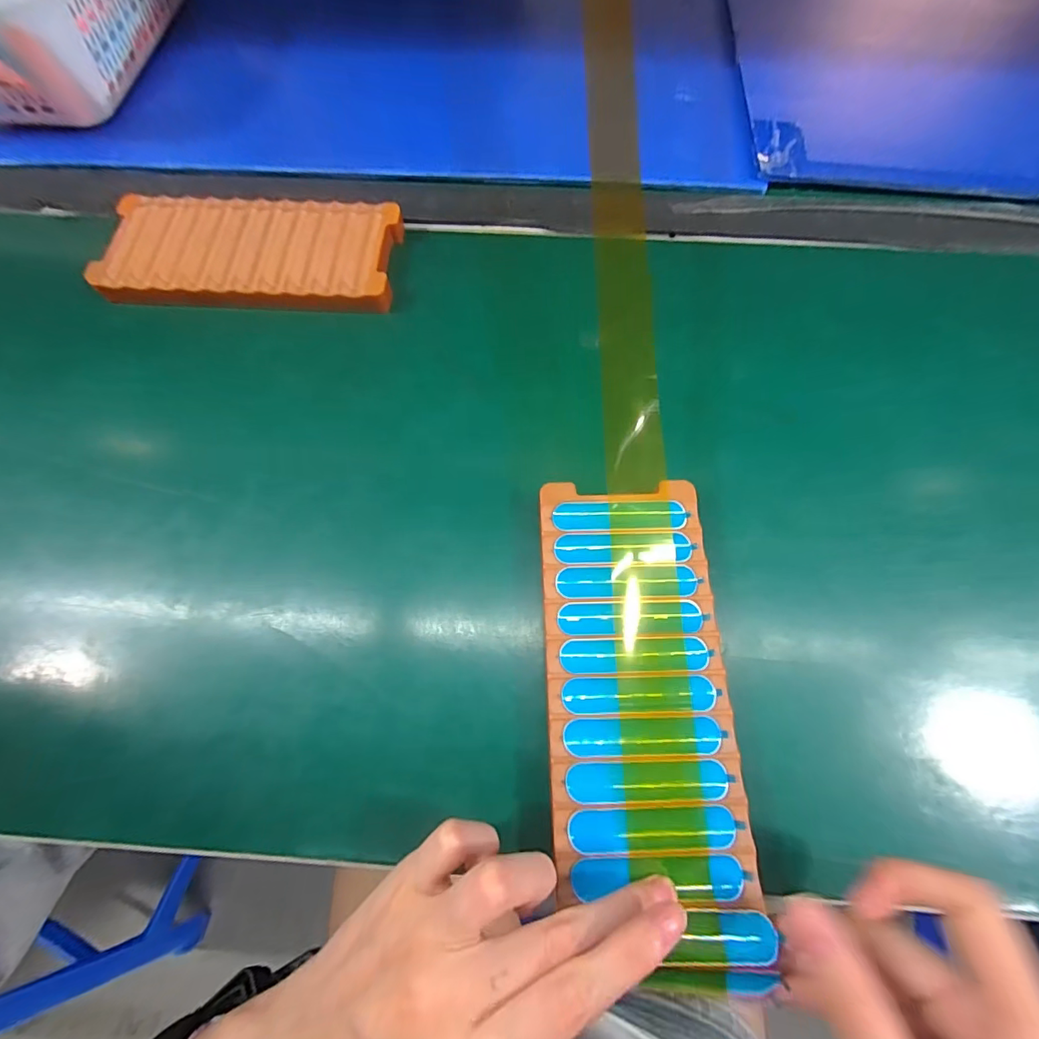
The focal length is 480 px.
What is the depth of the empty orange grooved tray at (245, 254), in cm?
29.5
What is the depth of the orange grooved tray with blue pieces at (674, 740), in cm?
19.5
